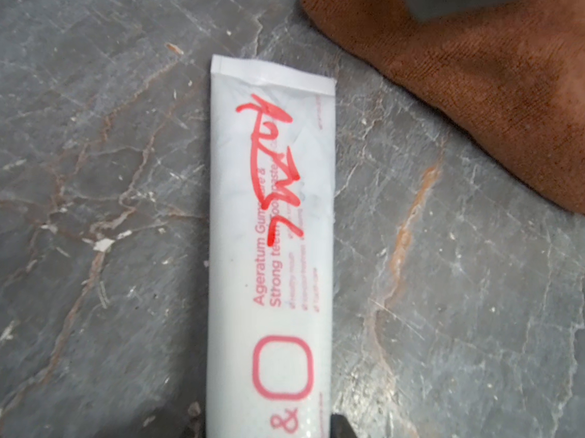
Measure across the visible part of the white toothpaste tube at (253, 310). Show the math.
Real size ≈ 3.3 cm
Edges: (209, 310), (331, 311)
Apparent size = √((331 − 209)² + (311 − 310)²) = 122 px
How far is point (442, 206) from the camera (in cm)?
14.5
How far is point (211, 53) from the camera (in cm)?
13.6
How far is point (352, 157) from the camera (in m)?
0.140
